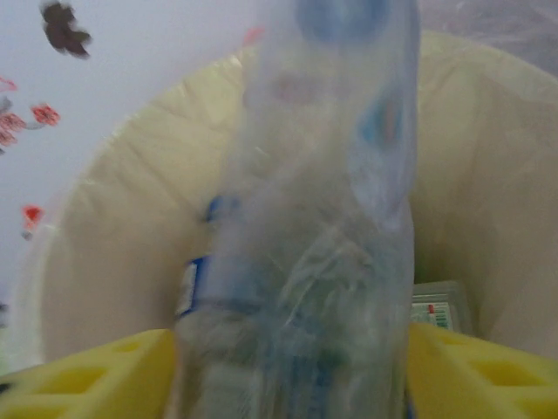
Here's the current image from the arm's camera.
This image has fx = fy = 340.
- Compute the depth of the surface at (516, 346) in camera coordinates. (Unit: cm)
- It's 18.1 centimeters away.
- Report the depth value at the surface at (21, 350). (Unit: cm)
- It's about 13.6 centimeters away.
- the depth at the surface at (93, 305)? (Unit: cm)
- Around 17.5 centimeters.
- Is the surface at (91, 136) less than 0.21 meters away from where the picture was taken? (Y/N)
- N
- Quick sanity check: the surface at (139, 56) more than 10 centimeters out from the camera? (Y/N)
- Y
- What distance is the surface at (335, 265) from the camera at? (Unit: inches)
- I'd estimate 4.3 inches.
